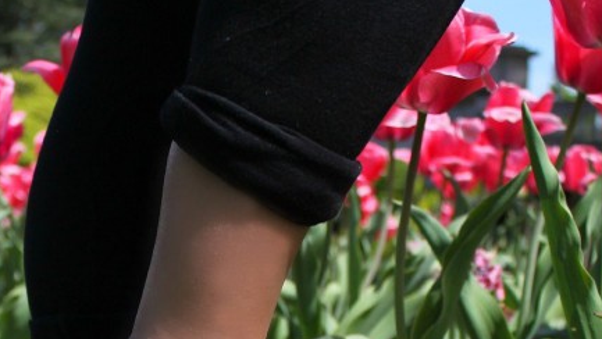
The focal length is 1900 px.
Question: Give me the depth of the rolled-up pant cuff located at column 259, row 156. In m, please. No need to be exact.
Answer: 1.00 m

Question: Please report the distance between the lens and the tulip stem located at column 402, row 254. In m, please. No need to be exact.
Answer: 1.42 m

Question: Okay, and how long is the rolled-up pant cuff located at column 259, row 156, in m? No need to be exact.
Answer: 0.11 m

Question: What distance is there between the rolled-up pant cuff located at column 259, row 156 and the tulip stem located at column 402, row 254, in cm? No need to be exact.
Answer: 43 cm

